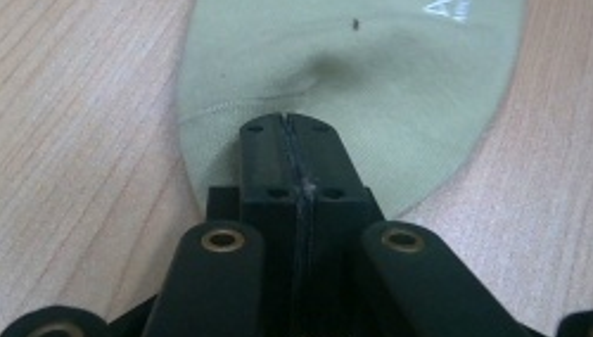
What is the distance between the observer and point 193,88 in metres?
0.109

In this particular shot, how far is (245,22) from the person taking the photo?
11.8 centimetres

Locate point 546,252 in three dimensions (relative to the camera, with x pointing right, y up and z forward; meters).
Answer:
(0.053, -0.018, 0.118)

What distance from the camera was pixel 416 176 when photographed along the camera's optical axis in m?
0.109

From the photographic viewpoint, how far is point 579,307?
114mm

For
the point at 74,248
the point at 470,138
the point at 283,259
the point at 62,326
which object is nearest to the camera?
the point at 62,326

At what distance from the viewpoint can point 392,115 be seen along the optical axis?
0.109 m

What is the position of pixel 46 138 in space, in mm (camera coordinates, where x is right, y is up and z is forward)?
(-57, 7, 111)

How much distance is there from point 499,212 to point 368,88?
0.134 feet

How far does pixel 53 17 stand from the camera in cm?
12.5

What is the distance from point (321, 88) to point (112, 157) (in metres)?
0.049

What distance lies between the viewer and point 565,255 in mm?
118

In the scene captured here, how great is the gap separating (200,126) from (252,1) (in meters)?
0.038

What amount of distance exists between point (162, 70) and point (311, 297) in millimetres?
72

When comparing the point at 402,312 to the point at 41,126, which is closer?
the point at 402,312

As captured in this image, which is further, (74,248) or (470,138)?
(470,138)

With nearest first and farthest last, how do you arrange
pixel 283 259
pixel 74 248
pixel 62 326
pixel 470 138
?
pixel 62 326, pixel 283 259, pixel 74 248, pixel 470 138

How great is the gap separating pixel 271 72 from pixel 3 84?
0.214 ft

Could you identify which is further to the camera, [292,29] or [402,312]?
[292,29]

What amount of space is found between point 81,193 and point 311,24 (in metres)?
0.064

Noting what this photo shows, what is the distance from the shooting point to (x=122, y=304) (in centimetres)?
9.9

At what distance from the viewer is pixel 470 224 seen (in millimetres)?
118

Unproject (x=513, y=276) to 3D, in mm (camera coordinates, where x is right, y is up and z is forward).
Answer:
(45, -22, 114)
